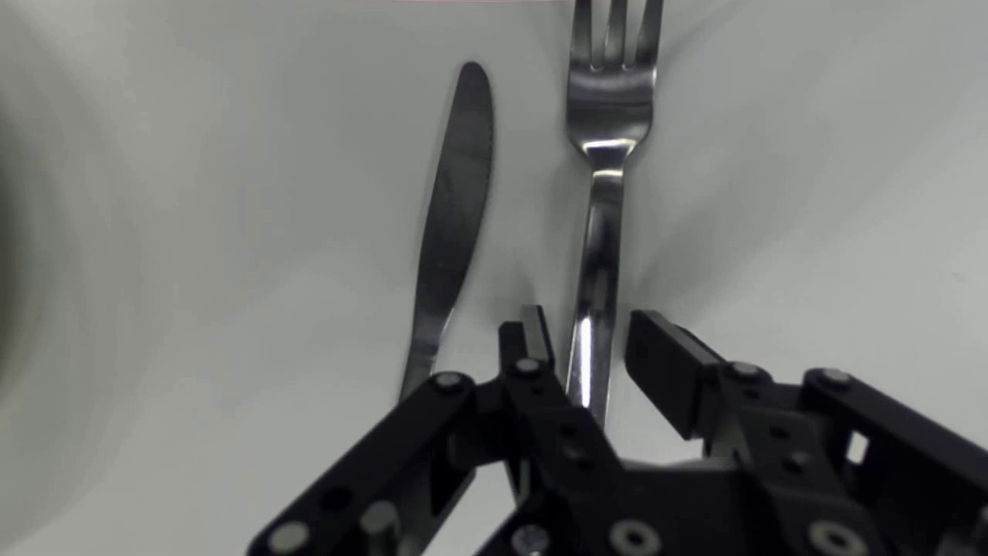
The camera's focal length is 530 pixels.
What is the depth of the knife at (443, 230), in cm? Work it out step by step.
Actual size ≈ 1.7 cm
Opposite edges: (425, 227), (476, 238)
Size in the image = √((476 − 425)² + (238 − 227)²) = 52 px
Distance = focal length × actual size ÷ size in the image = 530 × 1.7 ÷ 52 = 17.3 cm
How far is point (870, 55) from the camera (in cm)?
14.4
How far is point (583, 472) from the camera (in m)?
0.084
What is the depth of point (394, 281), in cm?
17.5
